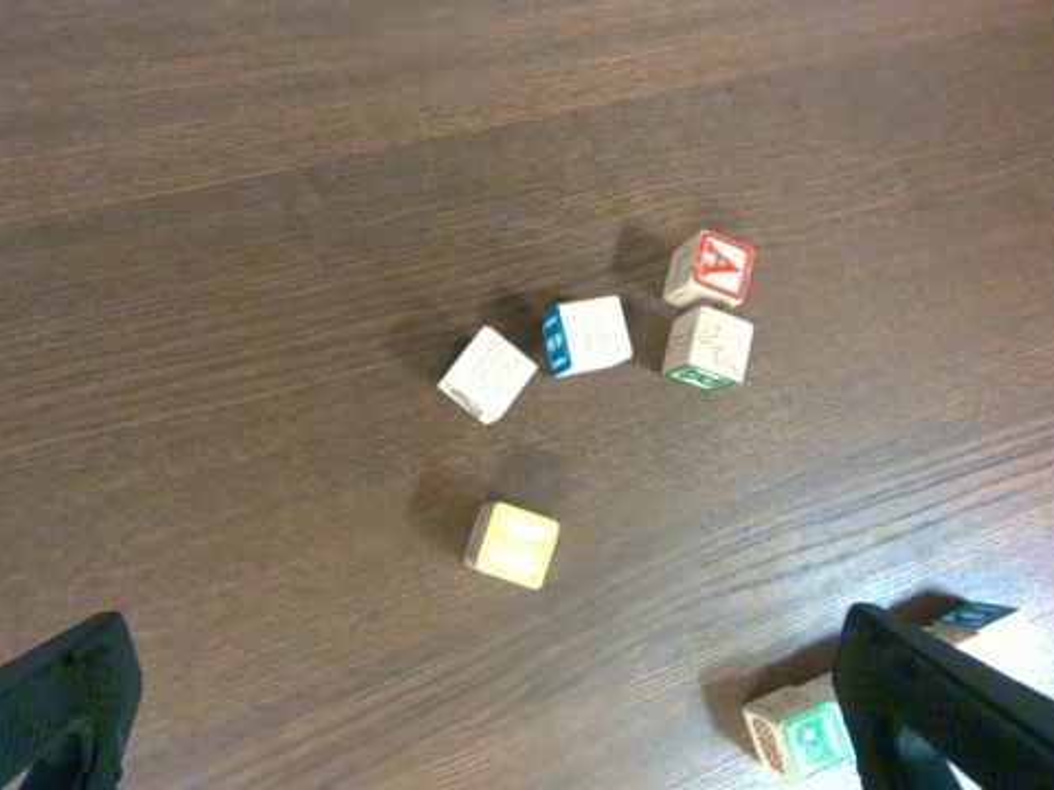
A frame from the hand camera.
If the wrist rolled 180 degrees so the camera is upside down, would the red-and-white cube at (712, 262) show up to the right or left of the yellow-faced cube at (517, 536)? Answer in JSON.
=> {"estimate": "left"}
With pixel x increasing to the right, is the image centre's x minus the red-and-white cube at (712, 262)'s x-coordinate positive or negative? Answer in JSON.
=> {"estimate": "negative"}
